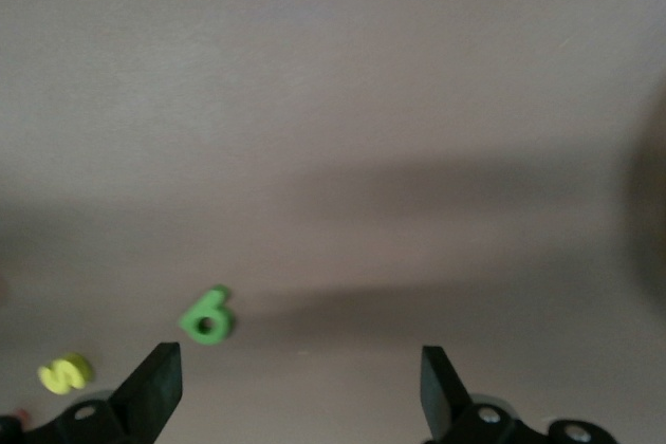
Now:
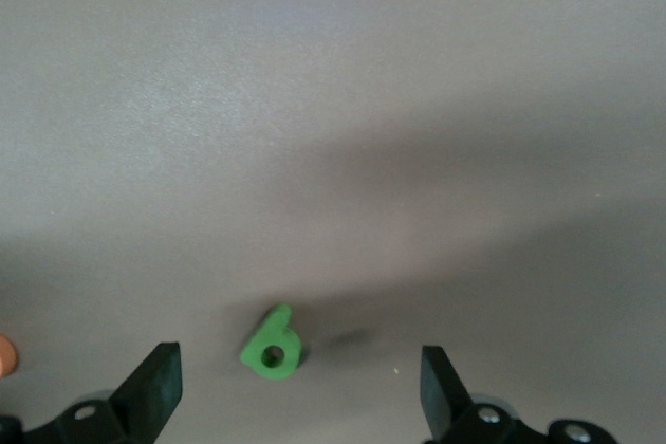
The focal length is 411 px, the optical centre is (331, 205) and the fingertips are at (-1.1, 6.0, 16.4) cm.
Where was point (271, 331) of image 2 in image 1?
[208, 305]
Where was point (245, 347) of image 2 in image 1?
[184, 314]
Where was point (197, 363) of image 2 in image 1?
[141, 321]
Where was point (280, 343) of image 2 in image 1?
[214, 316]
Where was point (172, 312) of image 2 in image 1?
[128, 277]
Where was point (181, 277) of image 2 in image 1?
[140, 250]
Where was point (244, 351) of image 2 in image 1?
[182, 318]
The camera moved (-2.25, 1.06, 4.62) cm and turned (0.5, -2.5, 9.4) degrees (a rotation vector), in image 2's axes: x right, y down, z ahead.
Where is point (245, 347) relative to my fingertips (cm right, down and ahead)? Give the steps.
In image 1: (184, 314)
Lens distortion: small
Corrected for the turn = (184, 314) rotated by (-0.5, 2.5, -9.4) degrees = (223, 337)
Parallax in x = 223 − 245 = -22 px
Pixels from centre = 223 − 331 = -108 px
Depth = (focal length × move right − pixels from centre × move ahead) ÷ parallax = (411 × (-2.25) − (-108) × 4.62) ÷ (-22) = (-924.75 − (-498.96)) ÷ (-22) = -425.79 ÷ (-22) = 19.4 cm
Right of the camera = (x − centre x) × depth ÷ focal length = (245 − 331) × 19.4 ÷ 411 = -4.1 cm
Down from the camera = (y − centre y) × depth ÷ focal length = (347 − 205) × 19.4 ÷ 411 = 6.7 cm
Offset = (right, down, depth) − fingertips = (-4.1, 6.7, 19.4) − (-1.1, 6.0, 16.4) = (-3.0, 0.7, 3.0) cm
Between the fingers? no
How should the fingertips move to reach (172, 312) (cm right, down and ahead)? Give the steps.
In image 1: (128, 277)
Lens distortion: small
Corrected for the turn = (128, 277) rotated by (-0.5, 2.5, -9.4) degrees = (164, 309)
Parallax in x = 164 − 172 = -8 px, too small to triangulate
Depth by eye ≈ 19.3 cm
Right of the camera = (x − centre x) × depth ÷ focal length = (172 − 331) × 19.3 ÷ 411 = -7.5 cm
Down from the camera = (y − centre y) × depth ÷ focal length = (312 − 205) × 19.3 ÷ 411 = 5.0 cm
Offset = (right, down, depth) − fingertips = (-7.5, 5.0, 19.3) − (-1.1, 6.0, 16.4) = (-6.4, -1.0, 2.9) cm
Between the fingers? no
